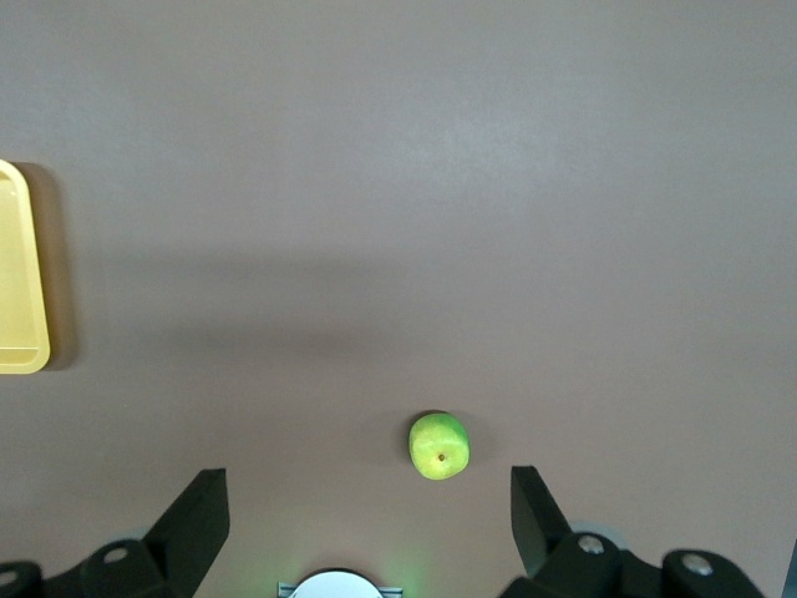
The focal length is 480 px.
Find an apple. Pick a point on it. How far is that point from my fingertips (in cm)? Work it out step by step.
Where the fingertips would meet: pixel (369, 476), depth ≈ 16.4 cm
Apple: pixel (438, 436), depth ≈ 59.9 cm
Ahead = object depth - fingertip depth = 59.9 - 16.4 = 43.5 cm
Right of the fingertips ≈ 5.7 cm
Down from the fingertips ≈ 10.9 cm
Distance = √(ahead² + right² + down²) = √(43.5² + 5.7² + 10.9²) = 45.2 cm
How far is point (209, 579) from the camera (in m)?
0.717
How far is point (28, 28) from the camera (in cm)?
54.8
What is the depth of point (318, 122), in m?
0.574
